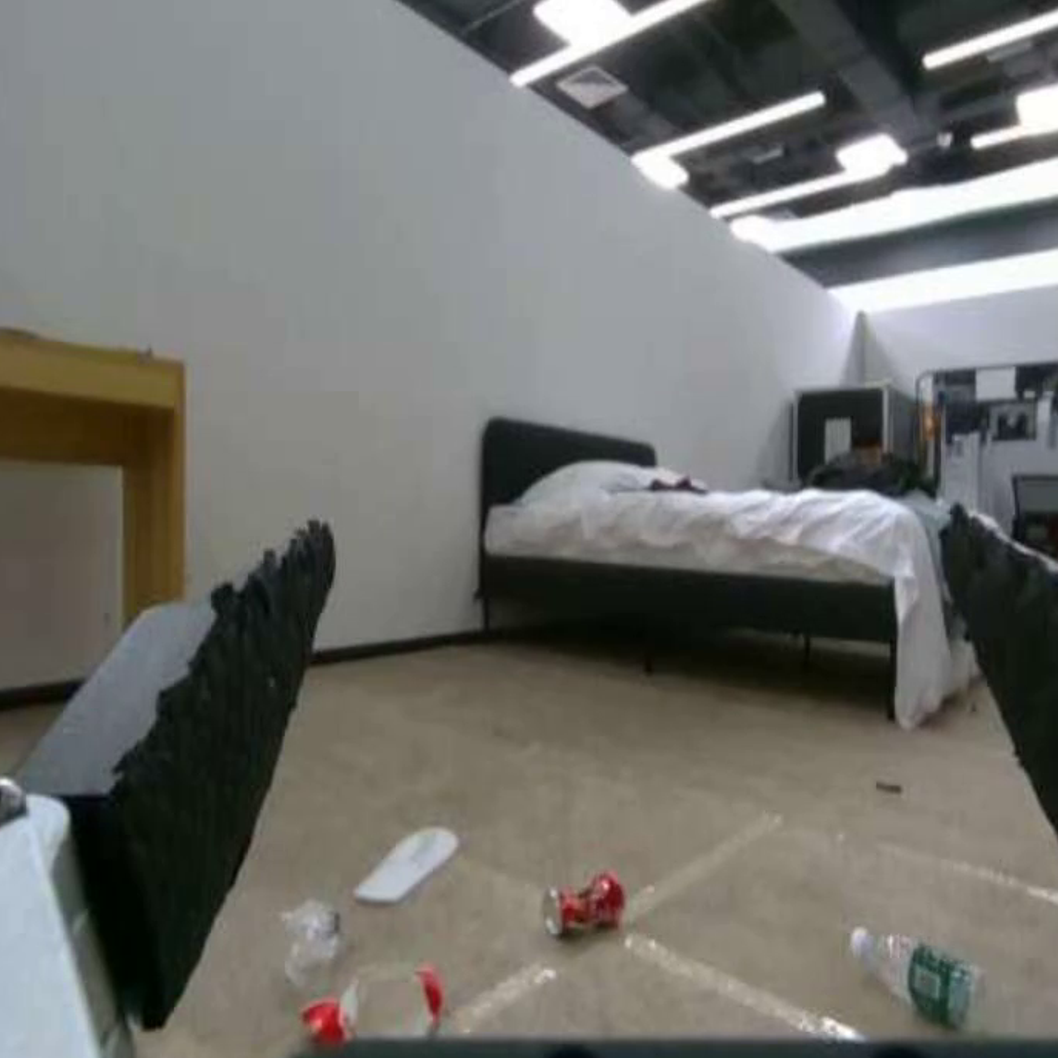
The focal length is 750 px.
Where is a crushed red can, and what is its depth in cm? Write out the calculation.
Pixel: (593, 907)
Edge pixels: (542, 911), (624, 897)
Apparent size = sqrt((624 - 542)**2 + (911 - 897)**2) = 83 px
True size ~ 12.6 cm
Depth = focal length * true size / apparent size = 750 * 12.6 / 83 = 113.9 cm
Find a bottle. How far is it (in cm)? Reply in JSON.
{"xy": [927, 977], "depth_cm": 92.4}
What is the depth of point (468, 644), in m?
3.509
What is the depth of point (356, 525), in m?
3.044
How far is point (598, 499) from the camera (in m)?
3.177
